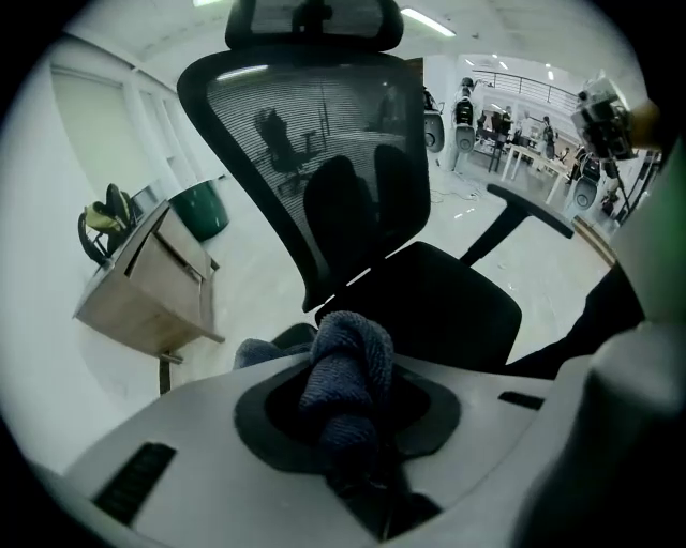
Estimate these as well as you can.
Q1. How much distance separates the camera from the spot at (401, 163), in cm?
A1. 32.3

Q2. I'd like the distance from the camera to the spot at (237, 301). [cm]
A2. 105.0

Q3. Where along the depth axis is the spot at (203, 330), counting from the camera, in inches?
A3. 28.5

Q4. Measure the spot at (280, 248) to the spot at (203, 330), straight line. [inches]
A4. 34.1

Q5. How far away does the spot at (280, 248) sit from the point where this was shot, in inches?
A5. 53.4

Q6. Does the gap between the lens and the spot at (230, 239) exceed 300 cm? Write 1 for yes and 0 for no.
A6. 0

